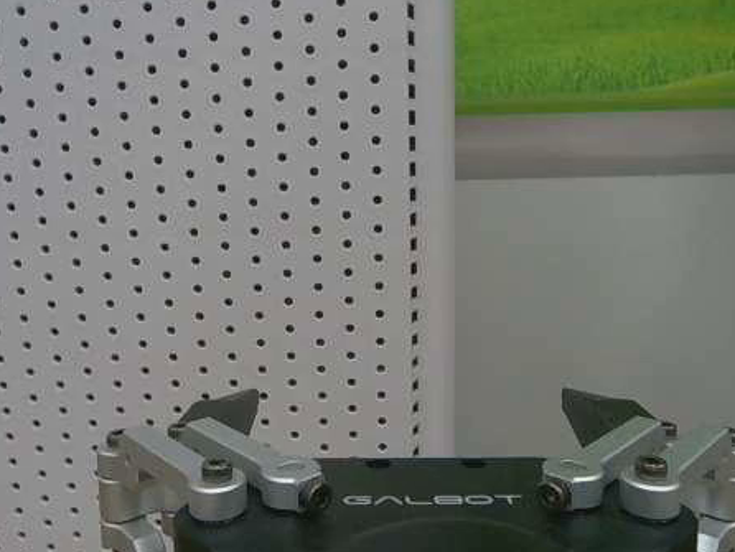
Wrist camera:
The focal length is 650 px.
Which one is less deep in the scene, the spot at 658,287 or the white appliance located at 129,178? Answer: the white appliance located at 129,178
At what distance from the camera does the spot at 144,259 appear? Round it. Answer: 0.38 m
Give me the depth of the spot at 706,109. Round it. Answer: 0.85 m
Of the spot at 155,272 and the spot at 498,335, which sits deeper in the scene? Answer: the spot at 498,335
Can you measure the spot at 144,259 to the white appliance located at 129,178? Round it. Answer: 0.05 m
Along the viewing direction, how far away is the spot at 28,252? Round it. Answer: 0.38 m
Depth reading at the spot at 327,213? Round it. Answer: 0.37 m
